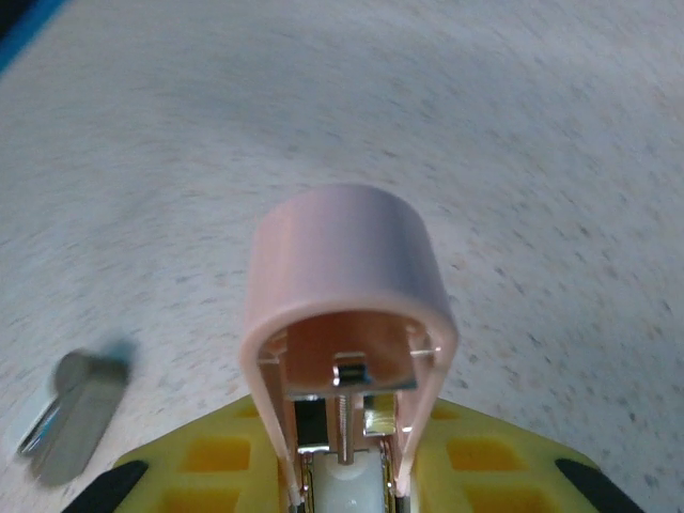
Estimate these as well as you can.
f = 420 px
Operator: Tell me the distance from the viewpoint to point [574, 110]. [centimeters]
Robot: ~21.0 cm
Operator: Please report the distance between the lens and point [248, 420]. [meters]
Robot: ~0.076 m
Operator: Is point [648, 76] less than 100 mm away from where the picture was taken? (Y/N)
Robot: N
